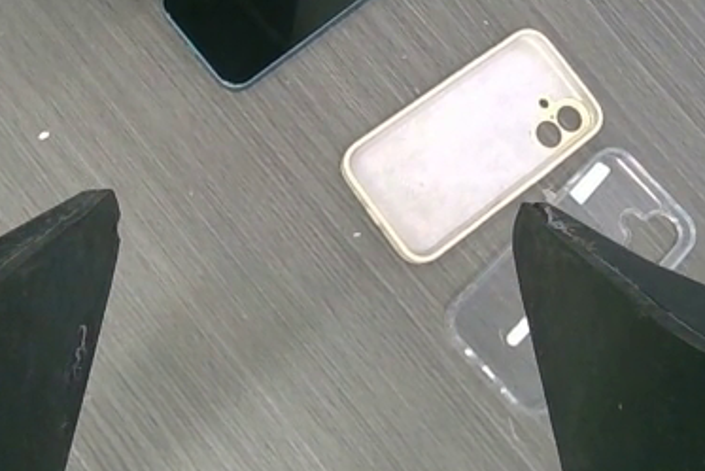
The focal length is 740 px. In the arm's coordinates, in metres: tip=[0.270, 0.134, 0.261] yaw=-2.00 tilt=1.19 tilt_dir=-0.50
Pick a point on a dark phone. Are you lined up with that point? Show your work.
Dark phone: pixel (254, 6)
Where the gripper would land, going straight down: (234, 306)
Gap right in the picture ≈ 0.003 m
Gap up in the picture ≈ 0.163 m
Picture right, in the arm's axes = (cos(yaw), sin(yaw)) = (cos(-2.00), sin(-2.00)) = (-0.416, -0.909)
Picture up, in the arm's axes = (-sin(yaw), cos(yaw)) = (0.909, -0.416)
Move = gap right · picture right + gap up · picture up = 0.003 · (-0.416, -0.909) + 0.163 · (0.909, -0.416) = (0.147, -0.071) m
Goal = tip + move = (0.270, 0.134) + (0.147, -0.071) = (0.417, 0.063) m
Length of the move = √(0.147² + (-0.071)²) = 0.163 m
Lined up (within 0.02 m)? 0.163 ≥ 0.02, so no
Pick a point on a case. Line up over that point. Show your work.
Case: pixel (611, 195)
Where the gripper would land, going straight down: (234, 306)
Gap right in the picture ≈ 0.216 m
Gap up in the picture ≈ 0.067 m
Picture right, in the arm's axes = (cos(yaw), sin(yaw)) = (cos(-2.00), sin(-2.00)) = (-0.416, -0.909)
Picture up, in the arm's axes = (-sin(yaw), cos(yaw)) = (0.909, -0.416)
Move = gap right · picture right + gap up · picture up = 0.216 · (-0.416, -0.909) + 0.067 · (0.909, -0.416) = (-0.029, -0.224) m
Goal = tip + move = (0.270, 0.134) + (-0.029, -0.224) = (0.241, -0.090) m
Length of the move = √((-0.029)² + (-0.224)²) = 0.226 m
Already lined up (within 0.02 m)? 0.226 ≥ 0.02, so no
